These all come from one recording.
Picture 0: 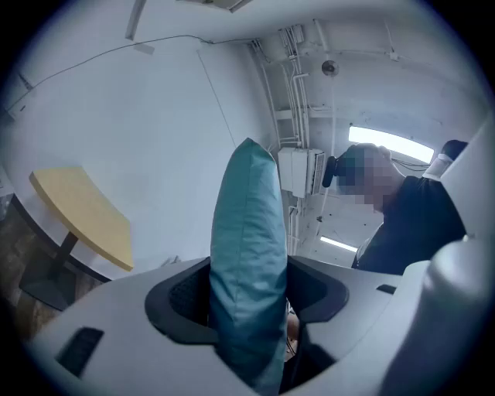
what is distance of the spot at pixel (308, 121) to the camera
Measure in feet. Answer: 5.4
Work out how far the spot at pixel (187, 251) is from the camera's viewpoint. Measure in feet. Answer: 4.1
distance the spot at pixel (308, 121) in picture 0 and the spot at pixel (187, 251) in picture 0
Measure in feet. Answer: 8.8
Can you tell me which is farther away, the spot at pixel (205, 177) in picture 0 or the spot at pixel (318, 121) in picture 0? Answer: spot at pixel (318, 121) in picture 0
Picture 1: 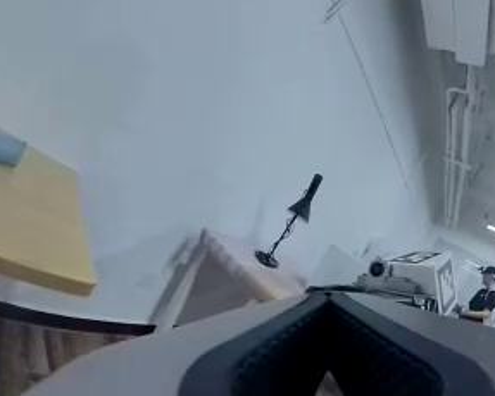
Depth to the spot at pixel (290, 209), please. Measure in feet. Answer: 4.4
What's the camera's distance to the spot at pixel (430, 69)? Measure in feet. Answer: 6.7
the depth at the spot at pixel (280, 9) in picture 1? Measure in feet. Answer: 3.4
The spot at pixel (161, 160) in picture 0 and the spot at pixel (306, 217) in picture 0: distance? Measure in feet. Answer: 13.4
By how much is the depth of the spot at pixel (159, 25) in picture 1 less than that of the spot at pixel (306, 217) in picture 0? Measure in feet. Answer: 9.5
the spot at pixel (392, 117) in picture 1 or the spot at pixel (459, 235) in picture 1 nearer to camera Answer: spot at pixel (392, 117) in picture 1
